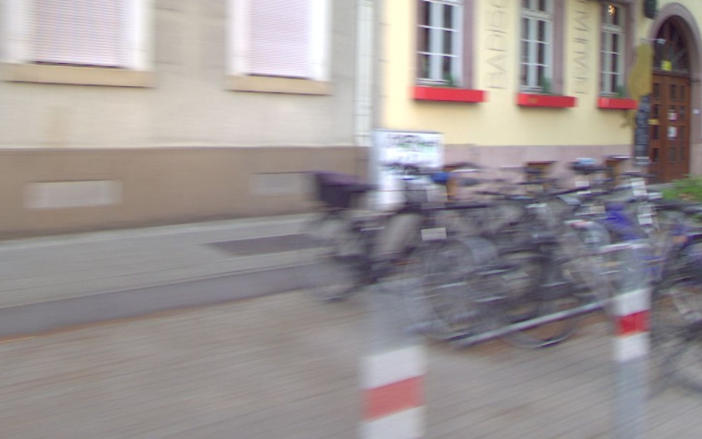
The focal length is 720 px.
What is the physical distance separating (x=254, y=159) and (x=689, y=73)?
38.4 ft

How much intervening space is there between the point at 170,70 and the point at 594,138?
866 cm

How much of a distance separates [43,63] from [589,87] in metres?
9.81

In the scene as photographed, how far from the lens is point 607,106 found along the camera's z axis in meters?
13.8

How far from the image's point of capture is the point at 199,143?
8.55m

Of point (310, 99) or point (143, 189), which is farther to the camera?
point (310, 99)

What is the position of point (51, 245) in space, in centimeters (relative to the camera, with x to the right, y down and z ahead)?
(-286, 23, 702)

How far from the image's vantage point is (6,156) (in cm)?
723

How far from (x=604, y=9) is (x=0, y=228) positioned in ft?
36.4

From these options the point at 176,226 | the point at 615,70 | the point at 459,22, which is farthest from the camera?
the point at 615,70

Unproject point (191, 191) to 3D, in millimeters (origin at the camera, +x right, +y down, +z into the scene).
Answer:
(-1871, -329, 8503)

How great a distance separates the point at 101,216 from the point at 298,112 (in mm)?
2810

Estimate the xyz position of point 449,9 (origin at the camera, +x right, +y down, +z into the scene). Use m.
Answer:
(1.65, -3.36, 11.70)

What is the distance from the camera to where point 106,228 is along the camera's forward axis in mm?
7922

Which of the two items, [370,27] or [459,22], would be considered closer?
[370,27]

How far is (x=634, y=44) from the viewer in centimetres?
1424

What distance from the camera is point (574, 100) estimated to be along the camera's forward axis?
500 inches

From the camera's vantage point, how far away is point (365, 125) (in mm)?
9989

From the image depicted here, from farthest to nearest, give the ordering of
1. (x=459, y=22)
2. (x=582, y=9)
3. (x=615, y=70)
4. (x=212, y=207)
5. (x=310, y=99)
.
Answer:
(x=615, y=70)
(x=582, y=9)
(x=459, y=22)
(x=310, y=99)
(x=212, y=207)

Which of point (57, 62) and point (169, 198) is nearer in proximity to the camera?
point (57, 62)

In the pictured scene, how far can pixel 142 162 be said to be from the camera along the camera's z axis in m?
8.11

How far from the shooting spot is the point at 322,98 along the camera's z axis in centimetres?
959

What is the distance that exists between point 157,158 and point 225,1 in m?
2.02
